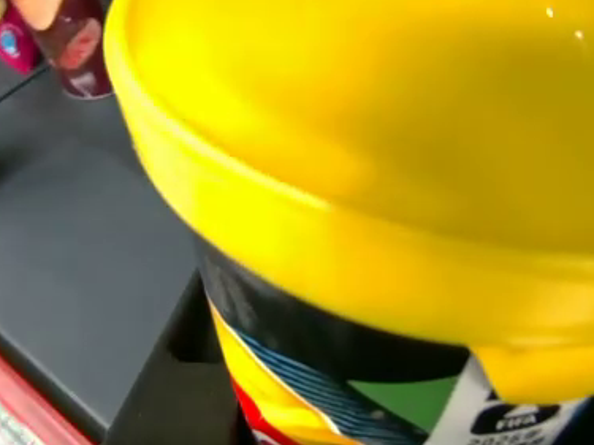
the point at (53, 48) range from camera	15 in
the point at (21, 179) range from camera	15 in
the point at (57, 60) range from camera	16 in
the point at (103, 176) range from camera	15 in
the point at (26, 377) range from camera	12 in
the point at (113, 154) range from camera	15 in
the point at (129, 306) z distance from camera	12 in
range the point at (57, 60) to the point at (103, 176)	4 in
